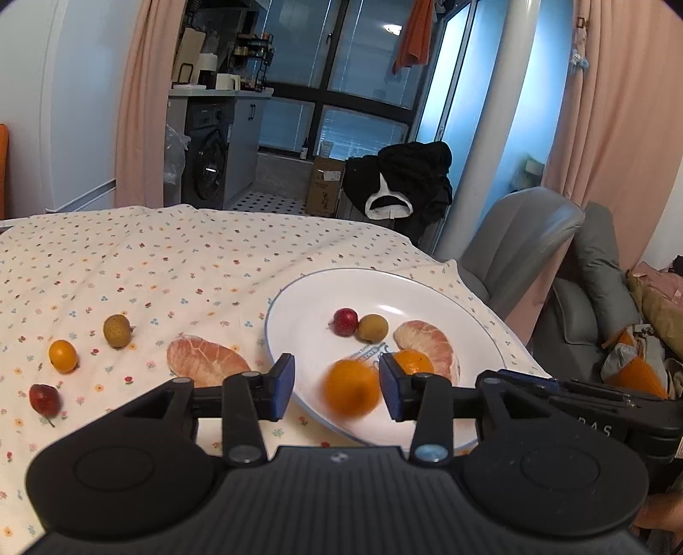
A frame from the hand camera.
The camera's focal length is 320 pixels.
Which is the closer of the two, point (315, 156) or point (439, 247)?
point (439, 247)
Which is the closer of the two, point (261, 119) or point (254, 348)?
point (254, 348)
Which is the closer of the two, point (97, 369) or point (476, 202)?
point (97, 369)
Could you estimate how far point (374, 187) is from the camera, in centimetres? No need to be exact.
115
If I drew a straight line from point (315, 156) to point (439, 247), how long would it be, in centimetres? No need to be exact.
172
